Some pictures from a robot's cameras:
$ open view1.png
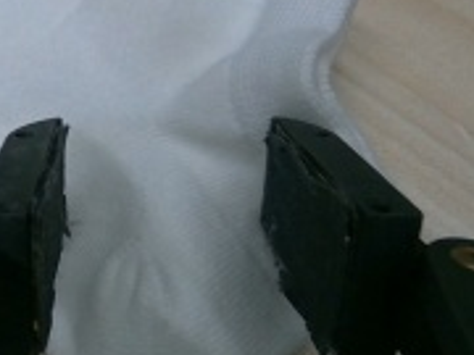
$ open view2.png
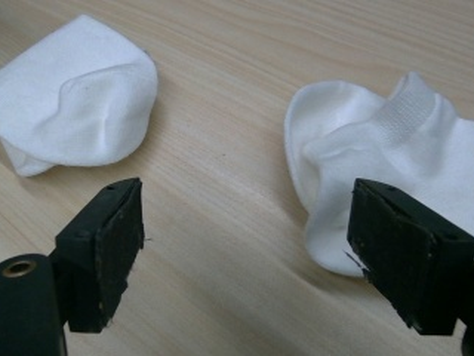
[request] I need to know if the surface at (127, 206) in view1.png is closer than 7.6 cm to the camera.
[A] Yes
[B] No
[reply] [B]
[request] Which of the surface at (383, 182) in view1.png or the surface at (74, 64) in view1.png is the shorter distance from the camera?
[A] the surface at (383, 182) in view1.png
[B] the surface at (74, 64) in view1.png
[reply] [A]
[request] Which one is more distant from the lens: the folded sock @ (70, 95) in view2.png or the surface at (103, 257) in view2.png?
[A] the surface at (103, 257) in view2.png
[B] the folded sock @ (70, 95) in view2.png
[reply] [B]
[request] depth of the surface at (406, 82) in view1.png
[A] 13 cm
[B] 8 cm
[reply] [A]
